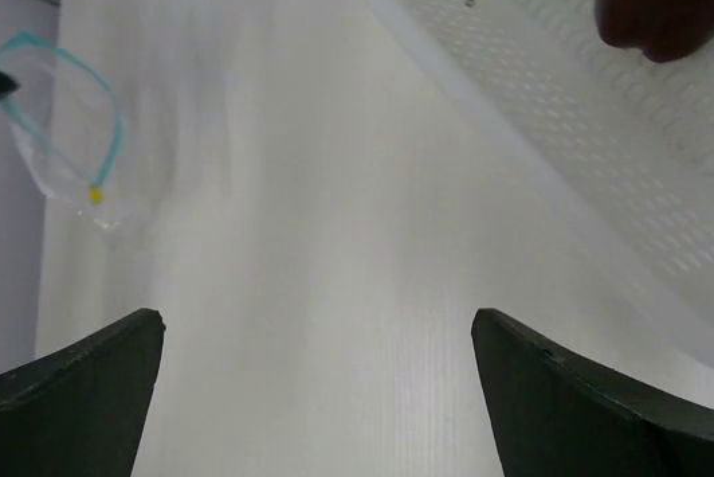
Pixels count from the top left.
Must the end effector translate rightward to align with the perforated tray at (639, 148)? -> Yep
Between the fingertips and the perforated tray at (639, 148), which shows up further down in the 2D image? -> The fingertips
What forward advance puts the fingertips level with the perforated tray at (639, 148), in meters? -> 0.131 meters
